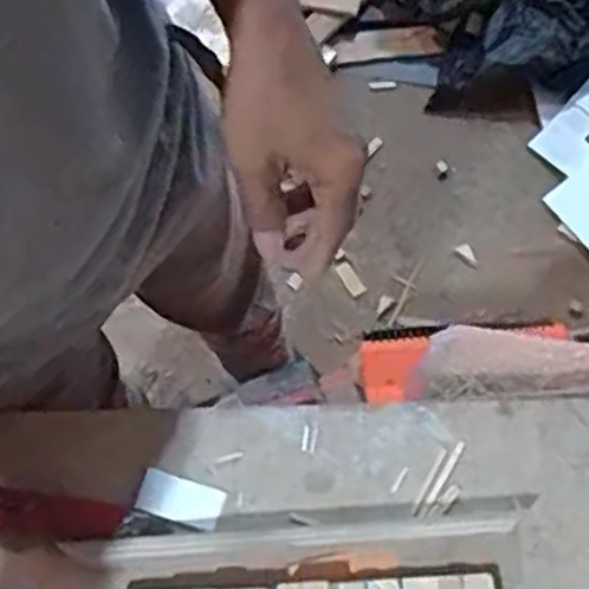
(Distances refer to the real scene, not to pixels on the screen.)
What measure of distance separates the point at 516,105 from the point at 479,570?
117.7 cm

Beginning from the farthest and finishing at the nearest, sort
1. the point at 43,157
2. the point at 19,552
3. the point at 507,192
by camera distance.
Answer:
the point at 507,192
the point at 19,552
the point at 43,157

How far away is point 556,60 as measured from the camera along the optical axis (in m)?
1.57

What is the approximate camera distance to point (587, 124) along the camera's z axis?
1568mm

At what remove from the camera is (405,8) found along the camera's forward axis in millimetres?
1639

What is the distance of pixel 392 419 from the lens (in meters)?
0.65

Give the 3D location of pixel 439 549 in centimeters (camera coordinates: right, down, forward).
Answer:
(10.7, 18.9, 61.8)

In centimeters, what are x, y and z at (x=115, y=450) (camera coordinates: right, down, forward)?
(-14.0, 12.2, 65.6)

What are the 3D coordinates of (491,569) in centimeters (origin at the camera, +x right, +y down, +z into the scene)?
(14.3, 20.0, 60.6)

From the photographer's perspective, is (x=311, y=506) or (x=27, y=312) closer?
(x=27, y=312)

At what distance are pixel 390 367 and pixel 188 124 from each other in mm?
865

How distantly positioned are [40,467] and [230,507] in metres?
0.15

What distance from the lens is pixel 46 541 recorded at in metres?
0.61

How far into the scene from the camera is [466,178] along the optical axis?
5.170 feet

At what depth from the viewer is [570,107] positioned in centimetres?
158.2

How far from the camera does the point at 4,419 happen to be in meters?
0.67

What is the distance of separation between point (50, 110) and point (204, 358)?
1.11 meters

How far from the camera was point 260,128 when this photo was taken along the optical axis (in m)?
0.44

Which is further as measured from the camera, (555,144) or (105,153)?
(555,144)

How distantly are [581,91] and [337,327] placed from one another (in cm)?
63.4

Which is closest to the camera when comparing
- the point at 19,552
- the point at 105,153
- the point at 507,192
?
the point at 105,153

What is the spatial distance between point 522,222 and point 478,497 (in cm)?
98.5

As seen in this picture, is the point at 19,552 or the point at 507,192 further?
the point at 507,192
